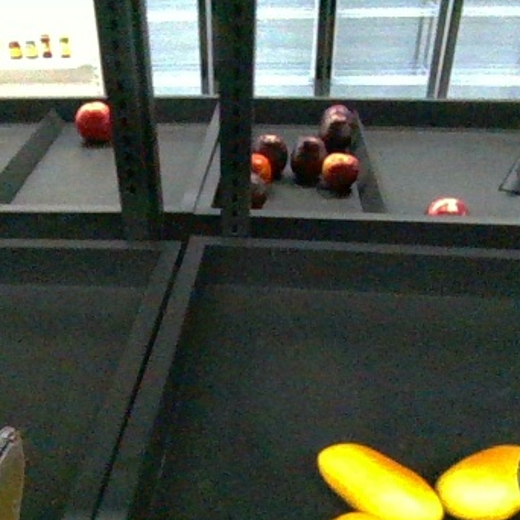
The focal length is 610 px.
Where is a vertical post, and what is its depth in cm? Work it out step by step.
Location: (122, 84)
Opposite edges: (107, 95), (148, 90)
Span in the image = √((148 − 107)² + (95 − 90)²) = 41 px
Actual span ≈ 5.2 cm
Depth = focal length × actual span / span in the image = 610 × 5.2 / 41 = 77.4 cm
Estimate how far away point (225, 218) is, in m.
0.874
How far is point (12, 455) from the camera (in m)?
0.095
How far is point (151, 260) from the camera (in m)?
0.886
